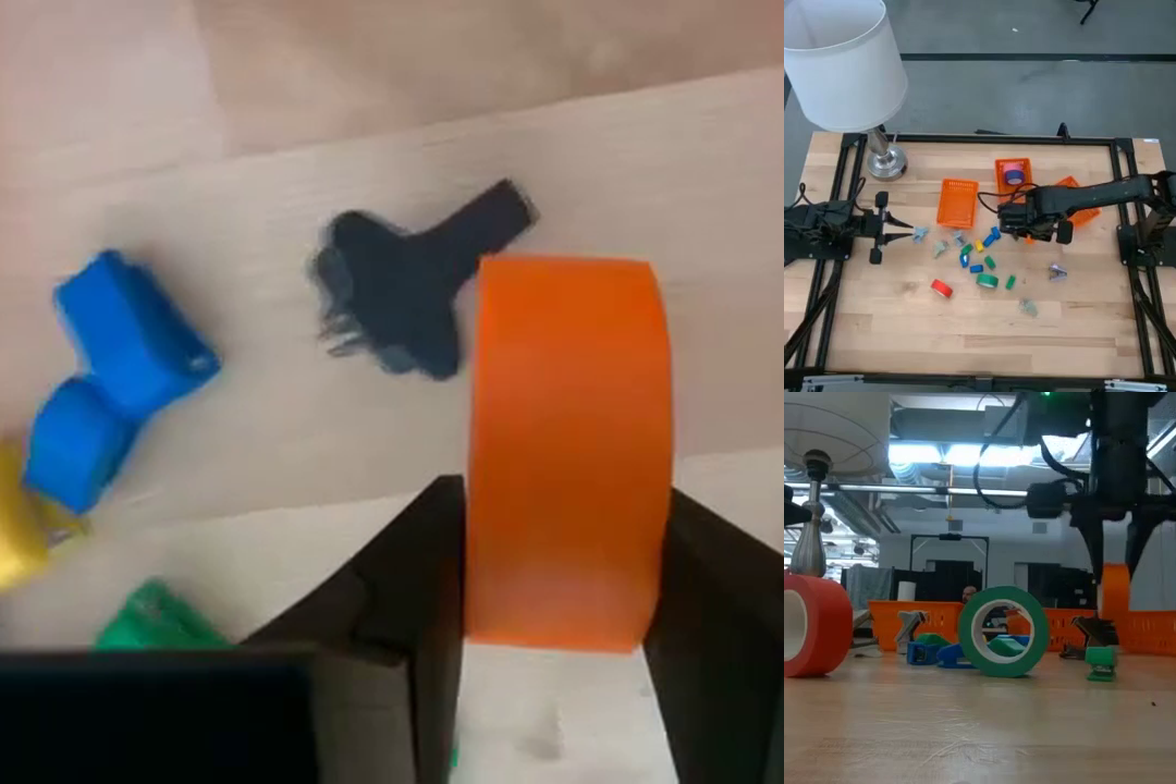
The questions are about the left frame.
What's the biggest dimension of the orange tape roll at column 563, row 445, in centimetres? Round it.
5 cm.
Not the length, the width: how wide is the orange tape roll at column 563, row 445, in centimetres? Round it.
2 cm.
